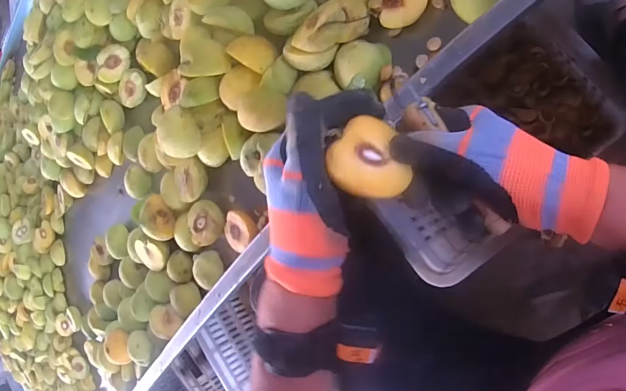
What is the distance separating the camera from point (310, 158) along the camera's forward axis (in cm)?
28.8

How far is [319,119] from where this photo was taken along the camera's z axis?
0.963 feet

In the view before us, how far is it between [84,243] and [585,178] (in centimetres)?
96.0

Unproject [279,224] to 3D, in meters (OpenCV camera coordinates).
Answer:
(-0.023, 0.020, 0.301)

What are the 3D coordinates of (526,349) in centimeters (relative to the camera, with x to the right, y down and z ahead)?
(20.5, 15.1, 37.4)

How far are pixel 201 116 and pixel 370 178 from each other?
0.978ft

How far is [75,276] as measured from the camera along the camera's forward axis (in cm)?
97.6

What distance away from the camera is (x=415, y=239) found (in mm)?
609

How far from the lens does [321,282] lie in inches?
12.47

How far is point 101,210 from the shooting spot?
0.813 meters

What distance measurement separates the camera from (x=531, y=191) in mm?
252

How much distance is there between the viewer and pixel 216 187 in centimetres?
62.3

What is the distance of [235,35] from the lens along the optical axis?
18.69 inches

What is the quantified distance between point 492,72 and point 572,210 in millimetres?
510

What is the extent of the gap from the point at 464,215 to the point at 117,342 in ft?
2.267

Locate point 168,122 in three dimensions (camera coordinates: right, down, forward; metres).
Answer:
(-0.179, -0.089, 0.513)
